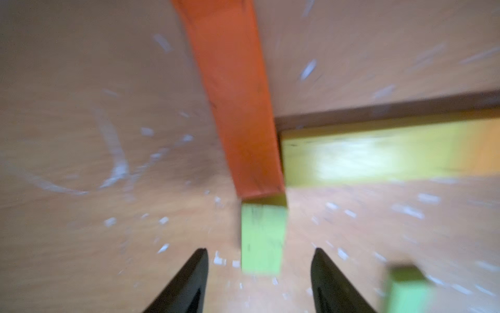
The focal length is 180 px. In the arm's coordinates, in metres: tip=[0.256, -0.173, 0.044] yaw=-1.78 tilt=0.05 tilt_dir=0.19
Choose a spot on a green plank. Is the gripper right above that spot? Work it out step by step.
Green plank: at (262, 238)
Spot straight below the gripper: (256, 226)
Error right in the image: about 0.004 m
Error up in the image: about -0.009 m
Image right, in the arm's axes = (cos(yaw), sin(yaw)) = (cos(-1.78), sin(-1.78)) = (-0.208, -0.978)
Image up, in the arm's axes = (-sin(yaw), cos(yaw)) = (0.978, -0.208)
Move = error right * image right + error up * image up = 0.004 * (-0.208, -0.978) + (-0.009) * (0.978, -0.208) = (-0.010, -0.002) m
New position = tip + move = (0.256, -0.173) + (-0.010, -0.002) = (0.246, -0.175) m
Length of the move = sqrt((-0.010)^2 + (-0.002)^2) = 0.010 m
Lined up (within 0.02 m)? 0.010 < 0.02, so yes
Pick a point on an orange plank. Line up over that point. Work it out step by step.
Orange plank: at (230, 94)
Spot straight below the gripper: (256, 226)
Error right in the image: about -0.012 m
Error up in the image: about 0.077 m
Image right, in the arm's axes = (cos(yaw), sin(yaw)) = (cos(-1.78), sin(-1.78)) = (-0.208, -0.978)
Image up, in the arm's axes = (-sin(yaw), cos(yaw)) = (0.978, -0.208)
Move = error right * image right + error up * image up = -0.012 * (-0.208, -0.978) + 0.077 * (0.978, -0.208) = (0.078, -0.004) m
New position = tip + move = (0.256, -0.173) + (0.078, -0.004) = (0.334, -0.177) m
Length of the move = sqrt(0.078^2 + (-0.004)^2) = 0.078 m
Lined up before the move (within 0.02 m)? 0.078 >= 0.02, so no
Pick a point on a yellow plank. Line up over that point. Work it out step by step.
Yellow plank: at (379, 154)
Spot straight below the gripper: (256, 226)
Error right in the image: about 0.067 m
Error up in the image: about 0.048 m
Image right, in the arm's axes = (cos(yaw), sin(yaw)) = (cos(-1.78), sin(-1.78)) = (-0.208, -0.978)
Image up, in the arm's axes = (-sin(yaw), cos(yaw)) = (0.978, -0.208)
Move = error right * image right + error up * image up = 0.067 * (-0.208, -0.978) + 0.048 * (0.978, -0.208) = (0.033, -0.076) m
New position = tip + move = (0.256, -0.173) + (0.033, -0.076) = (0.289, -0.249) m
Length of the move = sqrt(0.033^2 + (-0.076)^2) = 0.083 m
Lined up before the move (within 0.02 m)? 0.083 >= 0.02, so no
